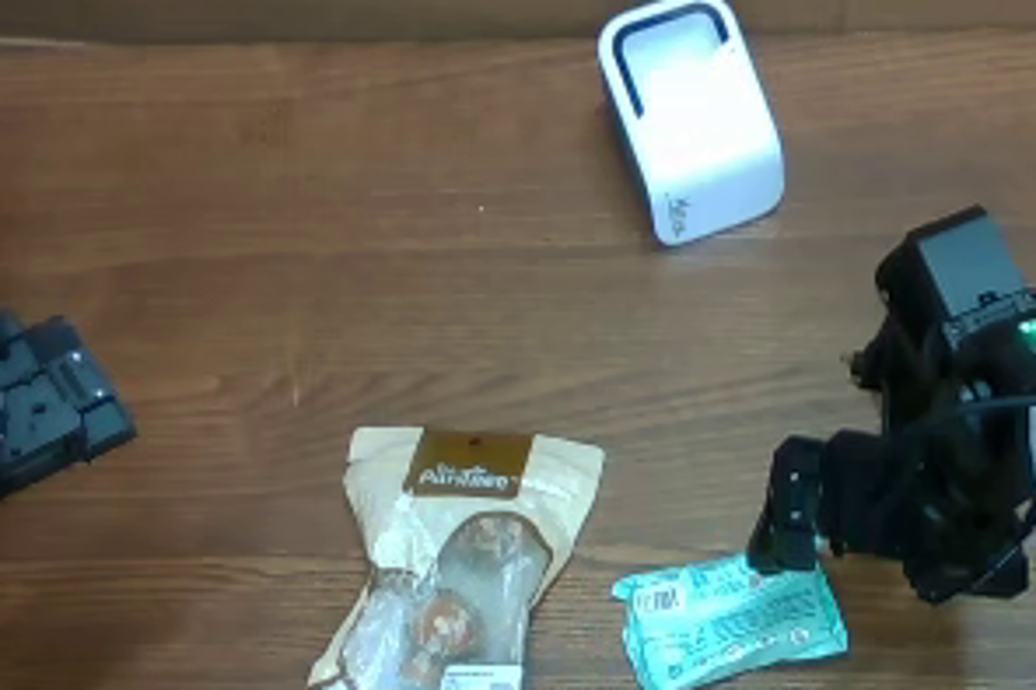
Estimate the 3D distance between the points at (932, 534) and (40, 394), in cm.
40.9
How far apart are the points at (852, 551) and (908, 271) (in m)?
0.136
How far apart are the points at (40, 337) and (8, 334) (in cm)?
3.0
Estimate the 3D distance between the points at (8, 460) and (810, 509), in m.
0.368
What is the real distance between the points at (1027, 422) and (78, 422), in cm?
40.3
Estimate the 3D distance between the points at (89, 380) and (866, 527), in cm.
36.6
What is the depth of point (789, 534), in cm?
79.3
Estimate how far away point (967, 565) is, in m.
0.796
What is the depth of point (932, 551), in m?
0.786
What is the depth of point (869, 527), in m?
0.781
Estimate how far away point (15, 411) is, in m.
0.688
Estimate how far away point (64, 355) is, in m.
0.720
